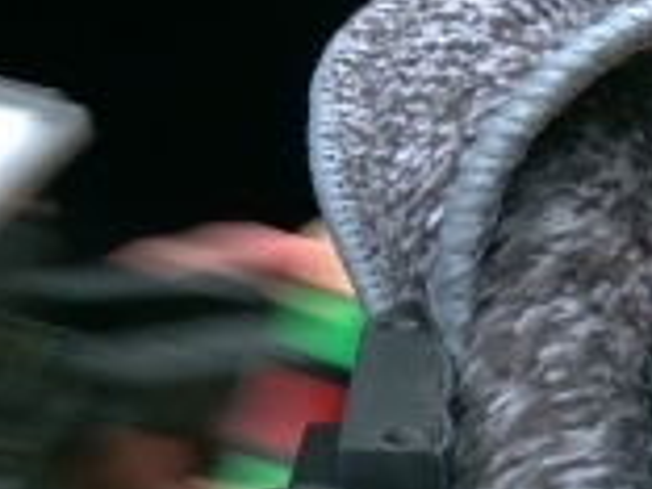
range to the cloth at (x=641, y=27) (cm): 9.0
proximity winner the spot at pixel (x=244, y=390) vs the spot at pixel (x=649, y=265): spot at pixel (x=649, y=265)
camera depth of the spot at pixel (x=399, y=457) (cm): 7.3
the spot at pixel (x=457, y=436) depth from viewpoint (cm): 8.2
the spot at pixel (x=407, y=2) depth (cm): 11.3
